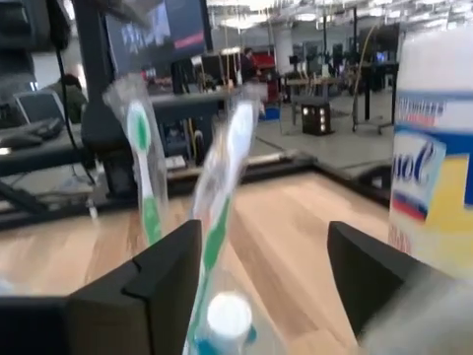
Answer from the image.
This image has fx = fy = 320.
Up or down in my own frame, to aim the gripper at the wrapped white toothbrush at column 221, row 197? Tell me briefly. Move the gripper down.
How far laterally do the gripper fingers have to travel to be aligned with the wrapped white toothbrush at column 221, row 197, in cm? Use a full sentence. The side-to-side move that centers the gripper on the wrapped white toothbrush at column 221, row 197 is 1.9 centimeters left.
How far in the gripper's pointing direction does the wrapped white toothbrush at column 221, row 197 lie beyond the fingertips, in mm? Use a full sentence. The forward offset of the wrapped white toothbrush at column 221, row 197 from the gripper's fingertips along the tool axis is 80 millimeters.
